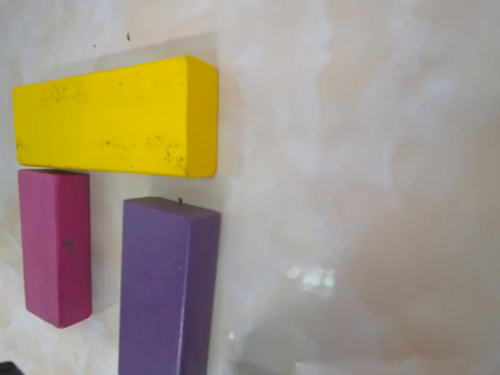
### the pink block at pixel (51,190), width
I'd estimate 3.0 centimeters.

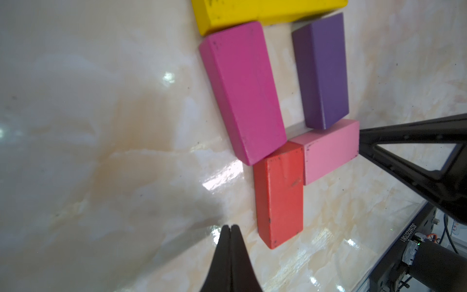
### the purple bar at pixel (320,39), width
I'd estimate 3.1 centimeters.

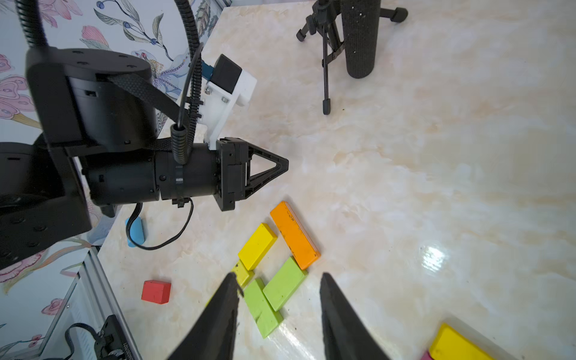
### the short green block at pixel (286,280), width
I'd estimate 3.1 centimeters.

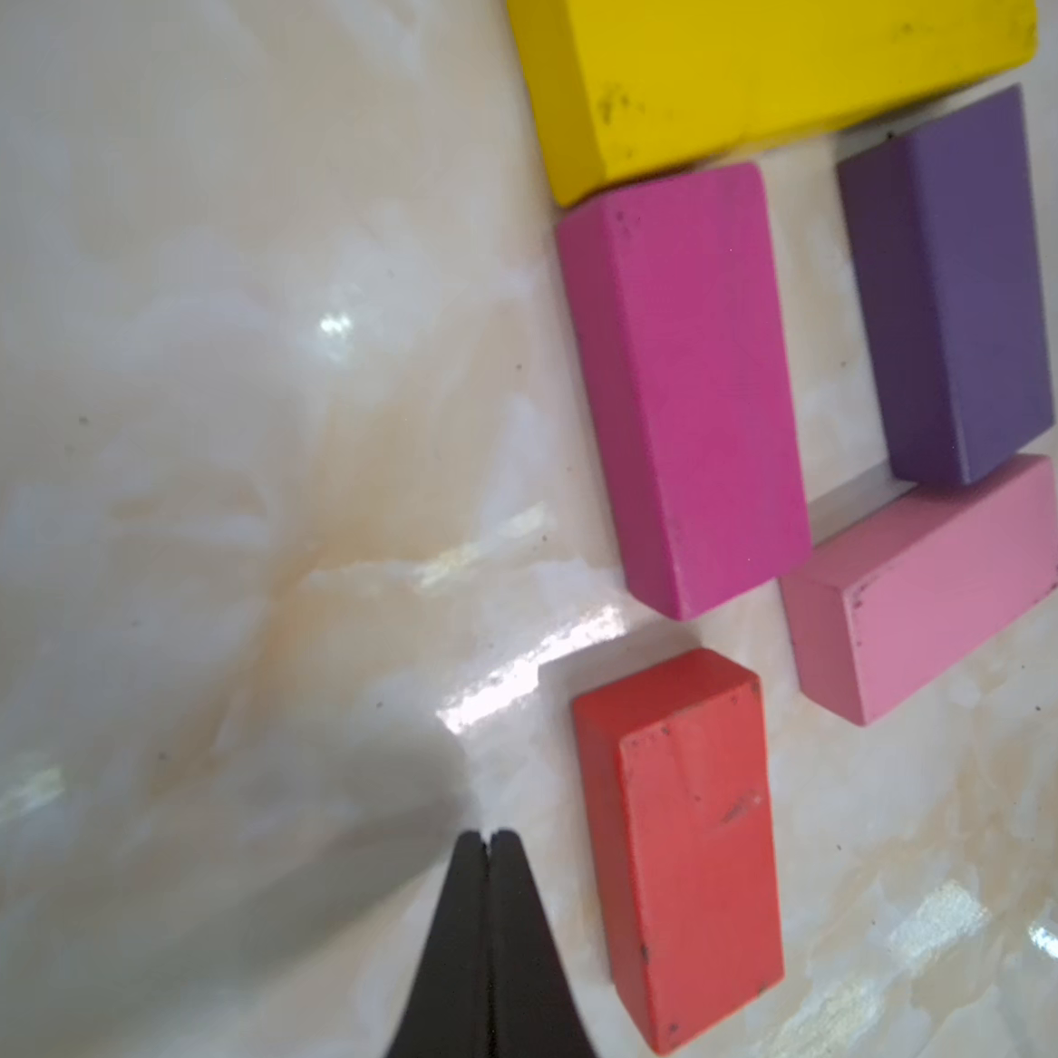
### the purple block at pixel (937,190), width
I'd estimate 3.2 centimeters.

